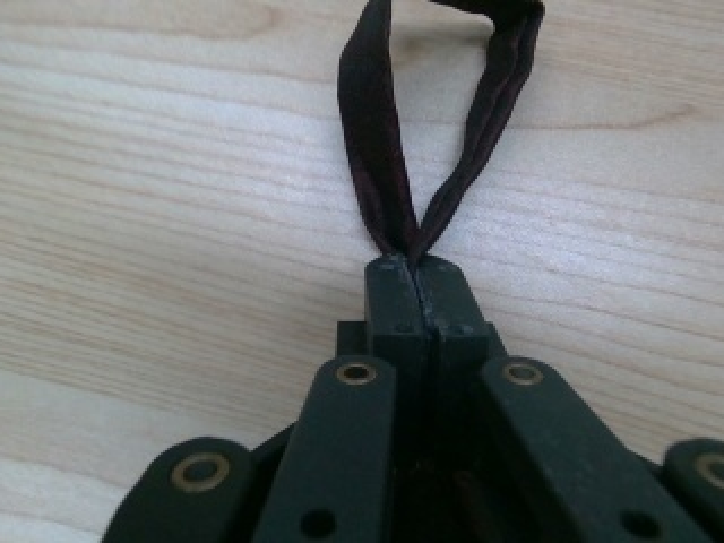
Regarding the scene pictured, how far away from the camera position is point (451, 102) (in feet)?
0.372

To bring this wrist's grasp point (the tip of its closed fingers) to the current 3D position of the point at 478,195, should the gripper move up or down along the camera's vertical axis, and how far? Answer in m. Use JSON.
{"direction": "up", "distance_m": 0.024}

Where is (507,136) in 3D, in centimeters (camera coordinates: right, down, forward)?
(3.4, -3.1, 11.3)

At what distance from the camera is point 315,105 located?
11.4 cm

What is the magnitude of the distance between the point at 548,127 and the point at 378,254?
5.1 cm

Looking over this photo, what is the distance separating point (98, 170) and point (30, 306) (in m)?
0.035

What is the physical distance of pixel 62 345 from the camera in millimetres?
115

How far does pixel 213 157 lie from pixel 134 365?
0.169 ft

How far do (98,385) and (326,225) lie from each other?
65mm

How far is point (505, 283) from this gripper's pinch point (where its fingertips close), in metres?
0.022

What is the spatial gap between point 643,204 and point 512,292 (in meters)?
0.037

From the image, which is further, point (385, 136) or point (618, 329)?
point (618, 329)

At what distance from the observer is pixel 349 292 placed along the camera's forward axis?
113 millimetres

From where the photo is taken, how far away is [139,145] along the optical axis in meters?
0.115

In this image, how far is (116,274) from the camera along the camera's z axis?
11.5 centimetres

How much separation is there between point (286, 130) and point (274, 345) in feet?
0.163

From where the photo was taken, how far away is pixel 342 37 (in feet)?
0.375

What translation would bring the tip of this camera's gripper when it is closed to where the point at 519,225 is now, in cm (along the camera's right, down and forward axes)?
(2.5, -1.7, 0.0)

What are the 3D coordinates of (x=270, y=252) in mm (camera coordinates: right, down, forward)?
(-21, -4, 114)

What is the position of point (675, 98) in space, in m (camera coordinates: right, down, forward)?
(0.073, -0.040, 0.112)

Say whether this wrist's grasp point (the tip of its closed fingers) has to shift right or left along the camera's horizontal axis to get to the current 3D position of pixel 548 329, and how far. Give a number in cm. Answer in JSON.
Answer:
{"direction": "right", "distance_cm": 3.2}

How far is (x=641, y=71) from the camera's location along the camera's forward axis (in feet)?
0.369

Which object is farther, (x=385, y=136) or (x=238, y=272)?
(x=238, y=272)

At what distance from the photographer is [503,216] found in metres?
0.113
